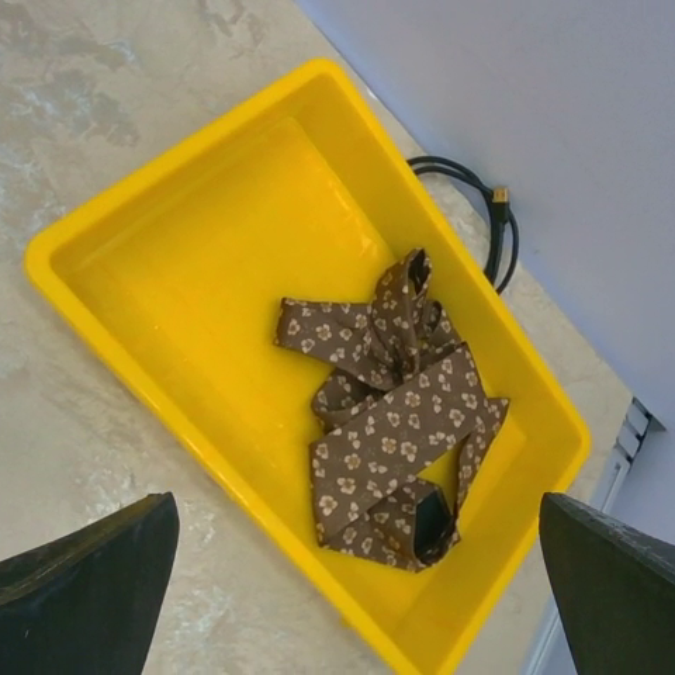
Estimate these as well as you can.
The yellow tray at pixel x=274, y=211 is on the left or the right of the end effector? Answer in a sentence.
The yellow tray at pixel x=274, y=211 lies to the gripper's left.
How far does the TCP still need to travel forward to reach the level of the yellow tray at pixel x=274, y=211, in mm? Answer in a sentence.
Depth-wise, along the approach, the yellow tray at pixel x=274, y=211 lies in front of the fingers by 314 mm.
